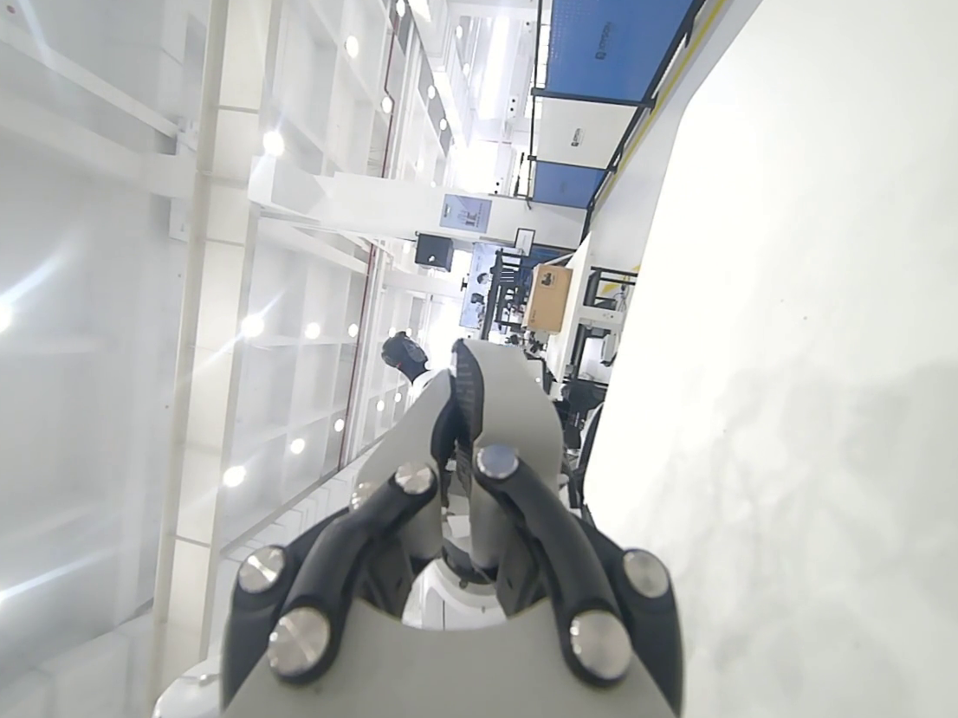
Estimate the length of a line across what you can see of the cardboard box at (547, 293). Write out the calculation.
Real size ≈ 27.6 cm
Edge pixels: (541, 331), (553, 265)
Size in the image = √((553 − 541)² + (331 − 265)²) = 67 px
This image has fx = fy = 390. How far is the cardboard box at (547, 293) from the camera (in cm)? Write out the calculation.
Distance from the camera = focal length × real size / size in the image = 390 × 27.6 / 67 = 160.7 cm
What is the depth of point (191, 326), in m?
3.487
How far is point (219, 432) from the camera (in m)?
3.543
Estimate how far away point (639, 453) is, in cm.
43.9
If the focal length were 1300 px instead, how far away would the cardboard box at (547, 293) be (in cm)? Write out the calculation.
Distance from the camera = focal length × real size / size in the image = 1300 × 27.6 / 67 = 535.5 cm
